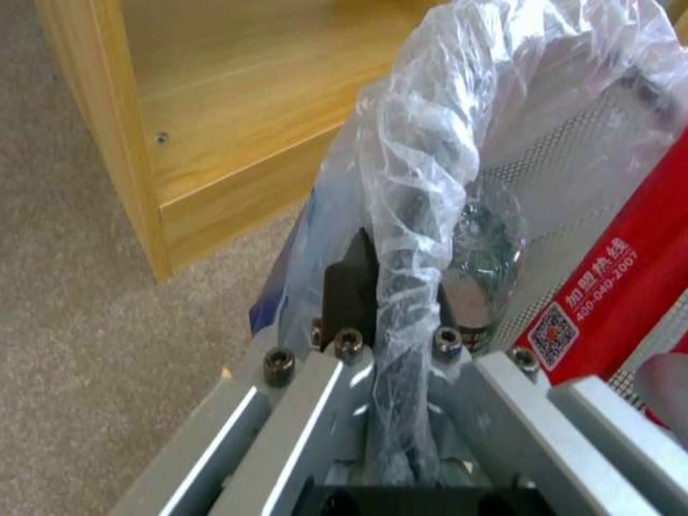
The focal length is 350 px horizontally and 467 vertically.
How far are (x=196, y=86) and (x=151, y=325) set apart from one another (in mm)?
218

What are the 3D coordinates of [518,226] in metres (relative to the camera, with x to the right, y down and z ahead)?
(0.096, -0.014, 0.191)

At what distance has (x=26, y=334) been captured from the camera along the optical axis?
13.65 inches

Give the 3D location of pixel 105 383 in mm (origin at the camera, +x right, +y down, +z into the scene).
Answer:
(-234, 91, 343)

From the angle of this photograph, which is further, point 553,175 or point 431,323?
point 553,175

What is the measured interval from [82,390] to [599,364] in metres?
0.42

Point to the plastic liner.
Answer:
[408,236]

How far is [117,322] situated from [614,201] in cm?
43.2

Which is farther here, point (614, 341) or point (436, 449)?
point (614, 341)

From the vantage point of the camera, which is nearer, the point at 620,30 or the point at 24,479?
the point at 620,30

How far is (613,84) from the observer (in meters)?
0.14

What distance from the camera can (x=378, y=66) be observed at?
53.2 centimetres

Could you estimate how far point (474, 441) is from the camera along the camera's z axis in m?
0.09

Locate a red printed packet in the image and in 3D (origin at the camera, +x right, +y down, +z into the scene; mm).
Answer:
(609, 286), at (128, 9, 166)

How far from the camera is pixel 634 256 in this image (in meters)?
0.16

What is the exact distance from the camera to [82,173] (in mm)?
445

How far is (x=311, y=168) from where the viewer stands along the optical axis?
1.507ft

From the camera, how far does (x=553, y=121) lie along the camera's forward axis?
0.501ft

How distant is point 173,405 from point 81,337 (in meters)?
0.11
